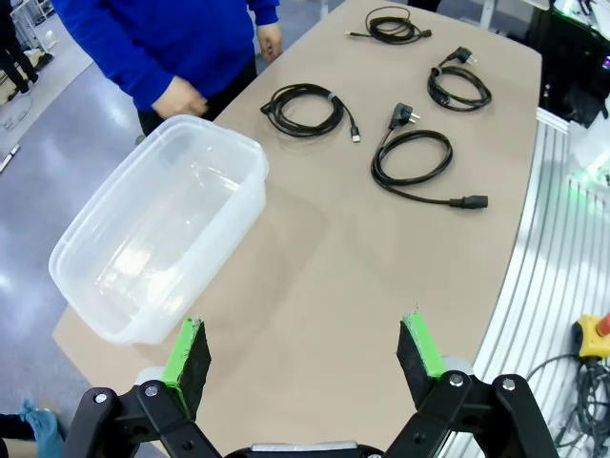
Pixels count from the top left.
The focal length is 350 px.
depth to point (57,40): 312.7 cm
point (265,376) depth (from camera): 43.2 cm
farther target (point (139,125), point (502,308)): point (139,125)
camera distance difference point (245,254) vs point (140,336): 13.5 cm
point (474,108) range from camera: 61.4 cm
